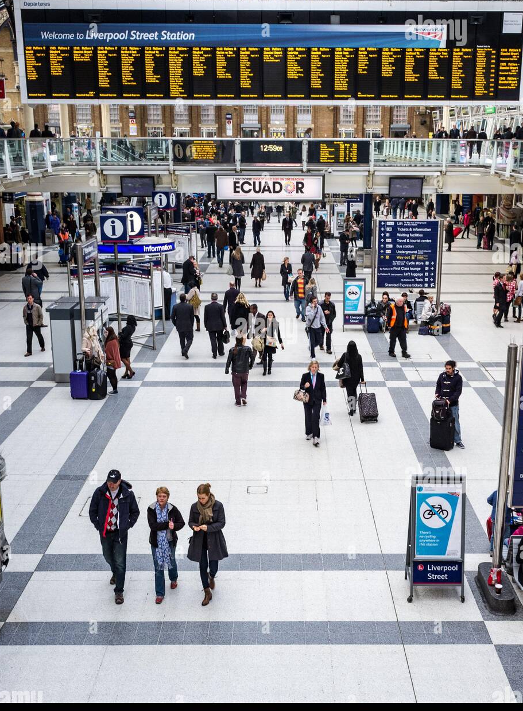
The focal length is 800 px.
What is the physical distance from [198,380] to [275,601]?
26.9 ft

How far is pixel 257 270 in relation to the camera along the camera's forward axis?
85.1ft

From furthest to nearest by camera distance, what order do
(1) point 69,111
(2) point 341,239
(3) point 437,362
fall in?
(1) point 69,111 > (2) point 341,239 > (3) point 437,362

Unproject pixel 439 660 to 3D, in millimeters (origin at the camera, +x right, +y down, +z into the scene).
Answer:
(1664, 2850, 7501)

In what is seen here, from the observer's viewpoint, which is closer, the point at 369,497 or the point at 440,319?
the point at 369,497

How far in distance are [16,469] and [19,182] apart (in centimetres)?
1377

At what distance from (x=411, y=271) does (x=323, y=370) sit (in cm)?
451

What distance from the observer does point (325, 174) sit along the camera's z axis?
24209 millimetres

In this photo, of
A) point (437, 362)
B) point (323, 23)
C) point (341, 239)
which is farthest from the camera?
point (341, 239)

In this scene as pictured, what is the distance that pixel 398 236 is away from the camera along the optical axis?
64.3 feet

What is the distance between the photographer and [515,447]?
8.37 meters

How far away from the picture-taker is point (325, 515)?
1042 centimetres

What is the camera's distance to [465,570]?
9.18 m

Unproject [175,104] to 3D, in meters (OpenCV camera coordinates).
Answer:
(-2.50, -7.36, 23.55)

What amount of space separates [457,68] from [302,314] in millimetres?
9023

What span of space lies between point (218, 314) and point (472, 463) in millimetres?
7221

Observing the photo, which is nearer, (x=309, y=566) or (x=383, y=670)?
(x=383, y=670)

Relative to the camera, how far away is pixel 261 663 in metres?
7.46

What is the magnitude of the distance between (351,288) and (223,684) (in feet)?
45.9

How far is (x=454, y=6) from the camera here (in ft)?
76.2

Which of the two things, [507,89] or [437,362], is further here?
[507,89]

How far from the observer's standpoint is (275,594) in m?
8.68

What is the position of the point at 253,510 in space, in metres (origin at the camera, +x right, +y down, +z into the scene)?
(-0.11, 2.03, 10.54)
